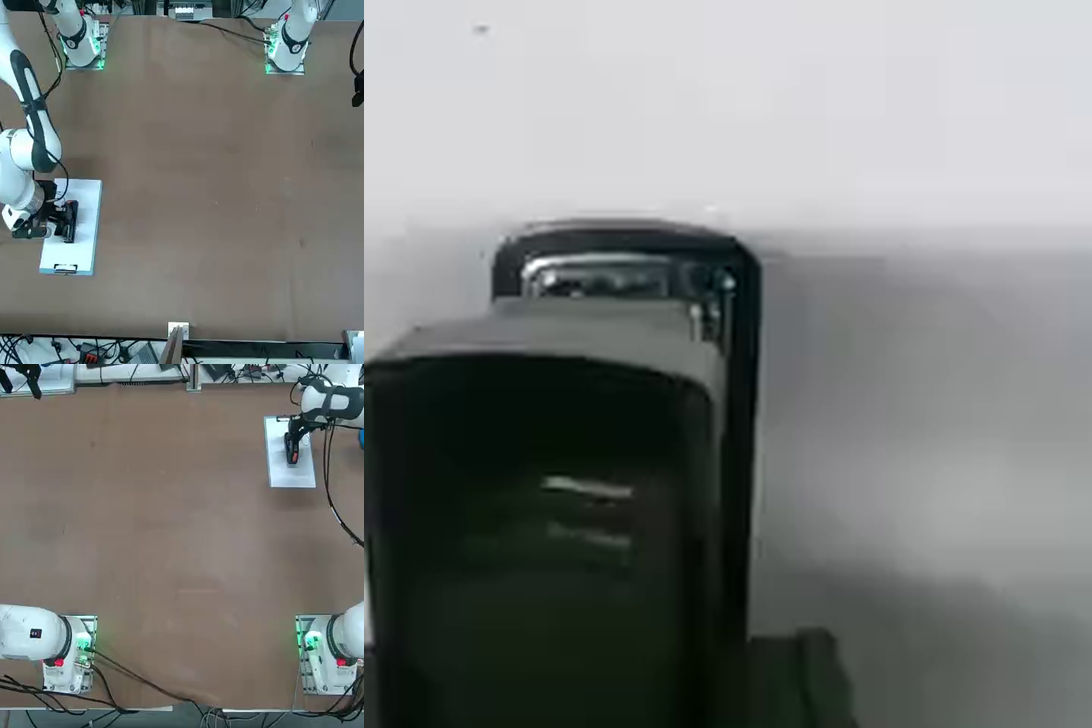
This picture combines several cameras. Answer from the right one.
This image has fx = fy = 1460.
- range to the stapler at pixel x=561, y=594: 12.7cm
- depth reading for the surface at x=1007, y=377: 22.1cm
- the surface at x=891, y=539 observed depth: 22.5cm
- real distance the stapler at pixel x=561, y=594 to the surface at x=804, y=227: 10.5cm
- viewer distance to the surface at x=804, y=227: 22.0cm
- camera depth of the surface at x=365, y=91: 22.2cm
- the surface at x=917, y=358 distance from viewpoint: 22.1cm
